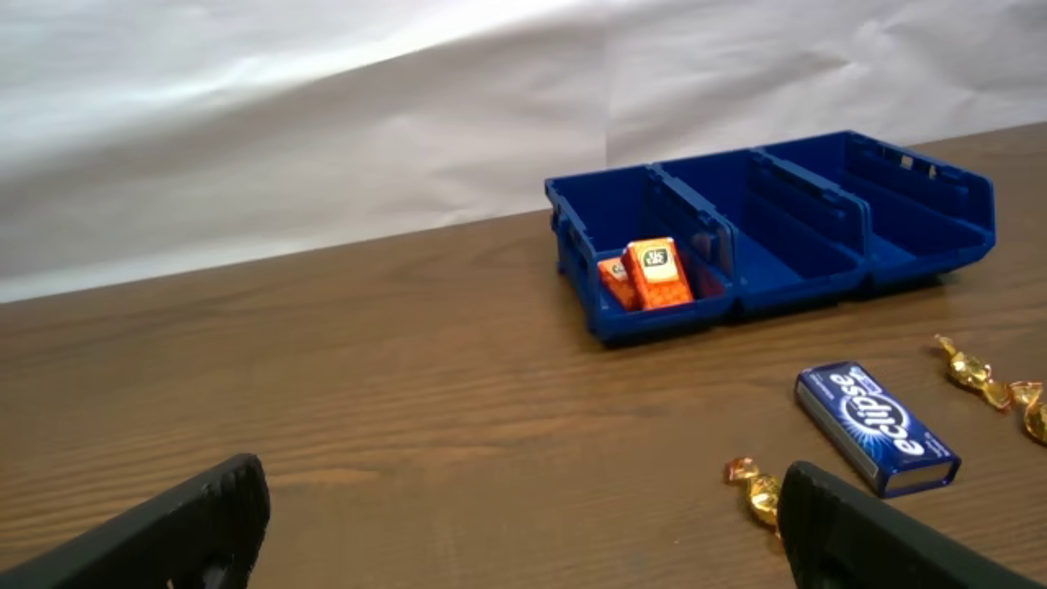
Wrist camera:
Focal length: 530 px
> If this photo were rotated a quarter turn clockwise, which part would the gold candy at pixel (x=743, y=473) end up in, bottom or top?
bottom
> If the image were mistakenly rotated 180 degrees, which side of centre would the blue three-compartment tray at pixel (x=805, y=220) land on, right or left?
left
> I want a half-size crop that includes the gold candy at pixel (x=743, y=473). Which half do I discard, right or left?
left
